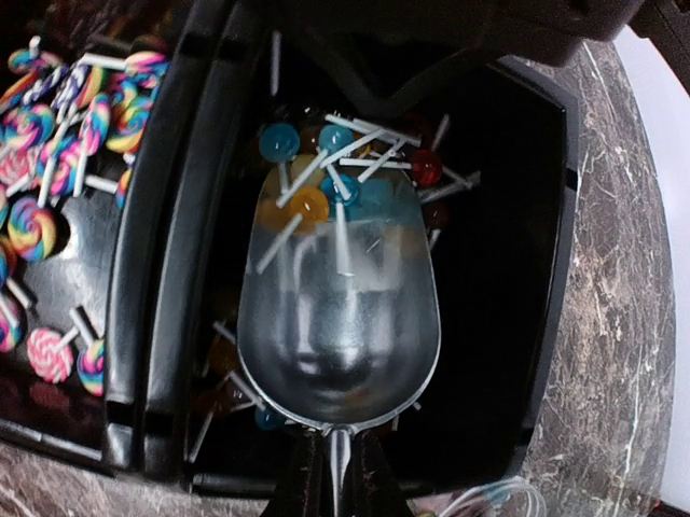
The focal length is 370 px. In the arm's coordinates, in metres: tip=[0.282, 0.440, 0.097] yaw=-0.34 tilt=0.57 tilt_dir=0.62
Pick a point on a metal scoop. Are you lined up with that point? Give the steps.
Metal scoop: at (339, 349)
Going straight down, the gripper lands at: (277, 368)
Gap right in the picture ≈ 0.005 m
Gap up in the picture ≈ 0.025 m
Picture right, in the arm's axes = (cos(yaw), sin(yaw)) = (cos(-0.34), sin(-0.34)) = (0.943, -0.333)
Picture up, in the arm's axes = (-sin(yaw), cos(yaw)) = (0.333, 0.943)
Move = gap right × picture right + gap up × picture up = 0.005 × (0.943, -0.333) + 0.025 × (0.333, 0.943) = (0.013, 0.022) m
Goal = tip + move = (0.282, 0.440) + (0.013, 0.022) = (0.295, 0.462) m
Distance to move = √(0.013² + 0.022²) = 0.026 m
Lined up (within 0.02 m)? 0.026 ≥ 0.02, so no
